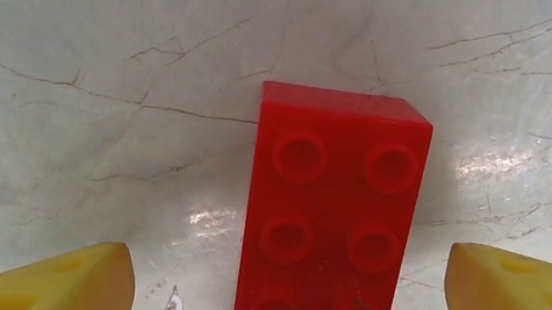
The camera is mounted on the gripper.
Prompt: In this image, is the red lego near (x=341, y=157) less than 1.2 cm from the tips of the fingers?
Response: Nope.

